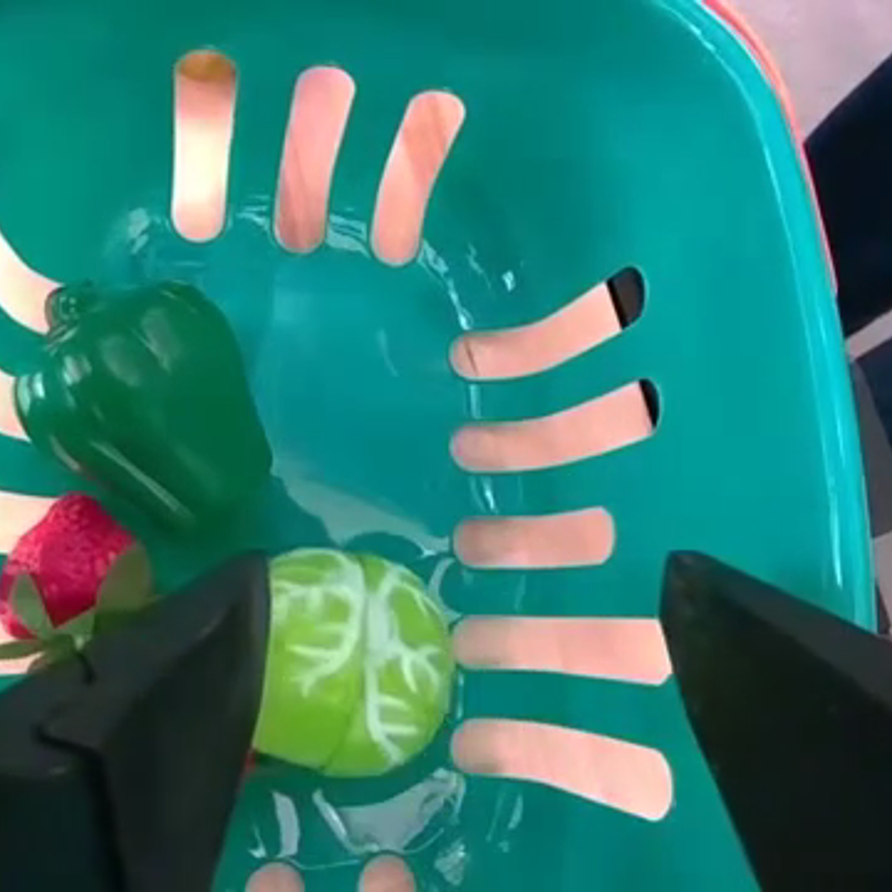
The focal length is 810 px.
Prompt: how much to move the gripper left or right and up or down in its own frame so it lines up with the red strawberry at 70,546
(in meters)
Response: In the tool frame, pointing the fingers straight at the red strawberry at 70,546 calls for a shift of 0.082 m left and 0.021 m down.

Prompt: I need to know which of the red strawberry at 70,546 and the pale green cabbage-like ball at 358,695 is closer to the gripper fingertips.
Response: the pale green cabbage-like ball

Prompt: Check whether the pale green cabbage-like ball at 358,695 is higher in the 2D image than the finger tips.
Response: No.

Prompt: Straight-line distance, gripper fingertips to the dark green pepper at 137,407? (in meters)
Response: Distance is 0.092 m.

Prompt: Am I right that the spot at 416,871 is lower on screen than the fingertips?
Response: Yes.

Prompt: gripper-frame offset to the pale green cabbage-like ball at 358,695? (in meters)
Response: You'd move 0.020 m left, 0.037 m down and 0.026 m forward.

